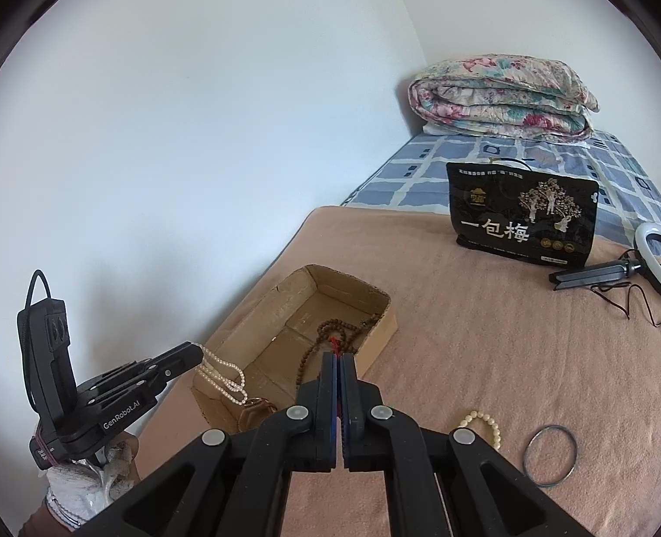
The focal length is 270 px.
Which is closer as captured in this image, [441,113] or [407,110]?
[441,113]

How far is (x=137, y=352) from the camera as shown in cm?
36.9

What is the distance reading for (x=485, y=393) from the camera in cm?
23.9

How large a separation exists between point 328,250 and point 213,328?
11.06 inches

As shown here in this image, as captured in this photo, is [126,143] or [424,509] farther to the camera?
[126,143]

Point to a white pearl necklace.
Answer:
(225, 374)

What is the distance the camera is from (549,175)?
24.7cm

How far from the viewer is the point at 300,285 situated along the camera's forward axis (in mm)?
424

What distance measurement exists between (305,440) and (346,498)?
23.6cm

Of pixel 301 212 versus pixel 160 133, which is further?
pixel 301 212

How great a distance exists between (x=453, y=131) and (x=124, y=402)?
1.14 meters

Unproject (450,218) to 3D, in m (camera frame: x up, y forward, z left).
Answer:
(0.100, 0.477, -0.230)

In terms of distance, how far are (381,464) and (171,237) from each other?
0.46 metres

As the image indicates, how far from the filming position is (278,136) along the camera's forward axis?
53.4 centimetres

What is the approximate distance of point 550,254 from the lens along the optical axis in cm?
30.1

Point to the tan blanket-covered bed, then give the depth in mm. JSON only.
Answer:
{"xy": [482, 335], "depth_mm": 294}

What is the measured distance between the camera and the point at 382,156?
0.85 m

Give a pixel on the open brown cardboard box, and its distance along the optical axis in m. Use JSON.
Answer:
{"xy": [384, 330], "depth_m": 0.317}

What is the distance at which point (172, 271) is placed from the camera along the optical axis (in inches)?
16.35

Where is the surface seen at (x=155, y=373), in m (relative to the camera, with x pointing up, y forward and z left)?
(-0.076, 0.158, 0.132)
